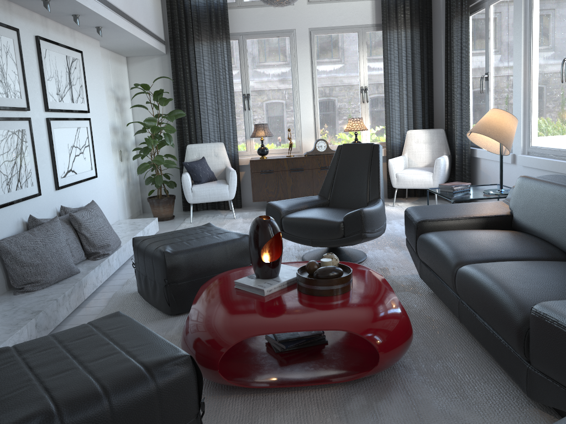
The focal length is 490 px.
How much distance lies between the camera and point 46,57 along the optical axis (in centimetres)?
351

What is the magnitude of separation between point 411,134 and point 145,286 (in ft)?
12.7

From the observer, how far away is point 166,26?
5766 mm

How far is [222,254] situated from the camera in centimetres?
282

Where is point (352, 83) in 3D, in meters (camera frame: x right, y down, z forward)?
(0.84, -1.32, 5.91)

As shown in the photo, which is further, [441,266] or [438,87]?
[438,87]

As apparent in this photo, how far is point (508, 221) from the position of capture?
113 inches

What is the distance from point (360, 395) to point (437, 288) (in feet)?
3.22

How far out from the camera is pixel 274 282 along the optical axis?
2.14 m

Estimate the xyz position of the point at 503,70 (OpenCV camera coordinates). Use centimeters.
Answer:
(206, -114, 458)

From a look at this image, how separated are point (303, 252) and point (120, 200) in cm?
245

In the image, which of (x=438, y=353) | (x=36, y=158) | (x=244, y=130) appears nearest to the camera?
(x=438, y=353)

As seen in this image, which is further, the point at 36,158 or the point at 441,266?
the point at 36,158

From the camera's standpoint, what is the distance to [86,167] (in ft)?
13.5

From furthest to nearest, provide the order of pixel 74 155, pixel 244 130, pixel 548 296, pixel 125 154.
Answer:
1. pixel 244 130
2. pixel 125 154
3. pixel 74 155
4. pixel 548 296

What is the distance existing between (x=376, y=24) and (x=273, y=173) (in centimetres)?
217

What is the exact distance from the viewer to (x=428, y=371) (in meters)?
1.95

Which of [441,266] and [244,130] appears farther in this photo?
[244,130]

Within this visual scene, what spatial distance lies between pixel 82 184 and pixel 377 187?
2.40m

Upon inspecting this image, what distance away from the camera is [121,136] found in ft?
18.0

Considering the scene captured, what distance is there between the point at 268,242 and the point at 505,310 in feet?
3.40

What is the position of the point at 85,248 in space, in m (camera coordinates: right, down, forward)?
(-1.38, 0.39, 3.42)

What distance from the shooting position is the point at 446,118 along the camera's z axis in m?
5.65
